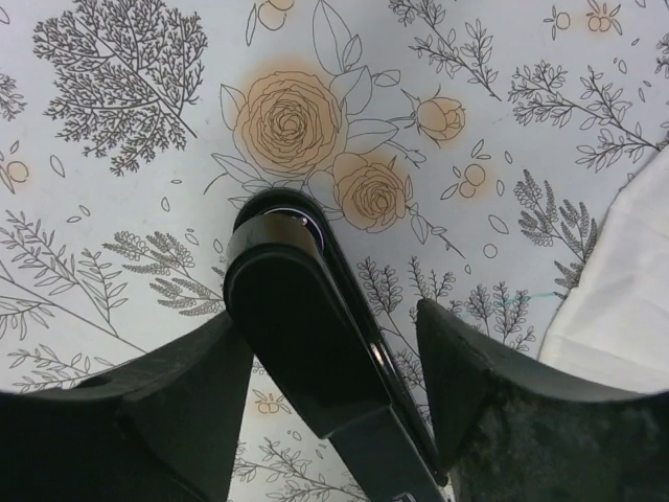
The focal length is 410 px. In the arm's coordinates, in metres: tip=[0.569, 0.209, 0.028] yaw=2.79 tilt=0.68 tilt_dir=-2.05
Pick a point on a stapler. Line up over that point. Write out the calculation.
Stapler: at (304, 325)
Spot straight below the gripper: (336, 306)
Error right in the picture ≈ -0.012 m
Error up in the picture ≈ 0.009 m (as if seen from straight overhead; perspective puts the point's pixel below the landing spot)
Picture right, in the arm's axes = (cos(yaw), sin(yaw)) = (cos(2.79), sin(2.79)) = (-0.939, 0.344)
Picture up, in the arm's axes = (-sin(yaw), cos(yaw)) = (-0.344, -0.939)
Move = error right × picture right + error up × picture up = -0.012 × (-0.939, 0.344) + 0.009 × (-0.344, -0.939) = (0.008, -0.013) m
New position = tip + move = (0.569, 0.209) + (0.008, -0.013) = (0.577, 0.196) m
Distance to move = √(0.008² + (-0.013)²) = 0.015 m
Lined up to begin with (within 0.02 m)? 0.015 < 0.02, so yes
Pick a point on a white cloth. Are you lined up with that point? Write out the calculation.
White cloth: at (627, 294)
Spot straight below the gripper: (336, 306)
Error right in the picture ≈ 0.126 m
Error up in the picture ≈ -0.004 m
Picture right, in the arm's axes = (cos(yaw), sin(yaw)) = (cos(2.79), sin(2.79)) = (-0.939, 0.344)
Picture up, in the arm's axes = (-sin(yaw), cos(yaw)) = (-0.344, -0.939)
Move = error right × picture right + error up × picture up = 0.126 × (-0.939, 0.344) + (-0.004) × (-0.344, -0.939) = (-0.117, 0.047) m
New position = tip + move = (0.569, 0.209) + (-0.117, 0.047) = (0.452, 0.256) m
Distance to move = √((-0.117)² + 0.047²) = 0.126 m
Lined up (within 0.02 m)? 0.126 ≥ 0.02, so no
